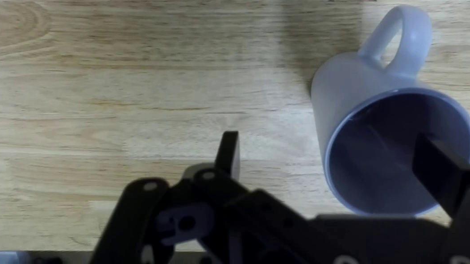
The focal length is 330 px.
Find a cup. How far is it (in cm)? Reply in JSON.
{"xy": [366, 118], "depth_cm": 29.8}
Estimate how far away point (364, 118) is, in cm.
29.9
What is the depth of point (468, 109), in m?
0.309
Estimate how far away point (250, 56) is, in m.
0.292
